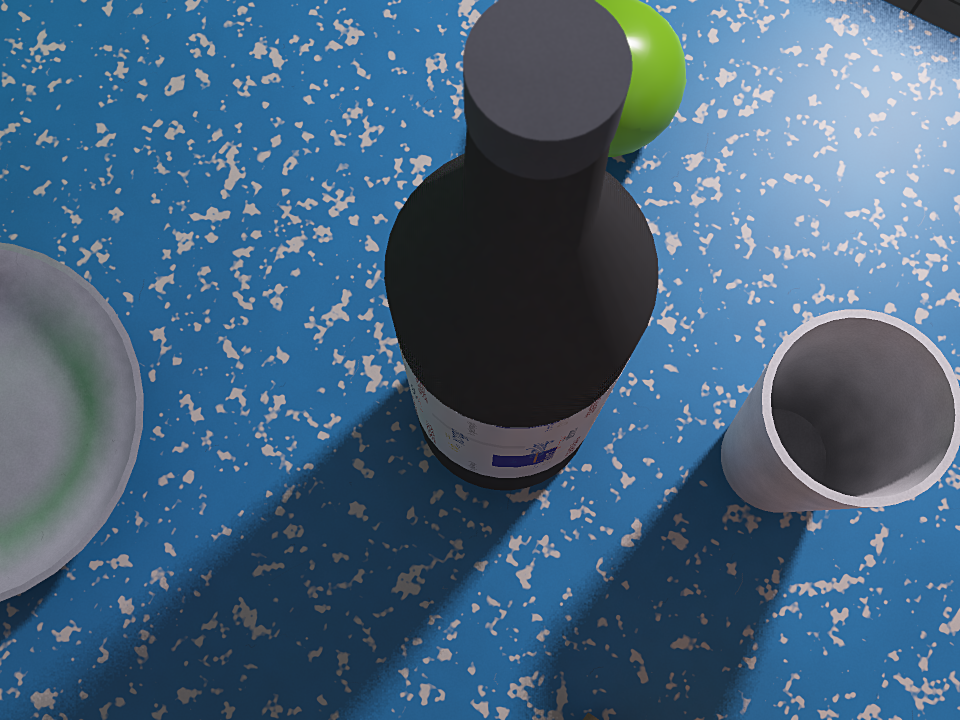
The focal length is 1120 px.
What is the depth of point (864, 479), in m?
0.429
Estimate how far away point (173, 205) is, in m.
0.511
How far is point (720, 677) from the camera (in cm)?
46.3
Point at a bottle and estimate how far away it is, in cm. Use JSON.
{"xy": [524, 250], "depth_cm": 24.8}
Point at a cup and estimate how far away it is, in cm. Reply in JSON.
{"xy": [845, 418], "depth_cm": 45.6}
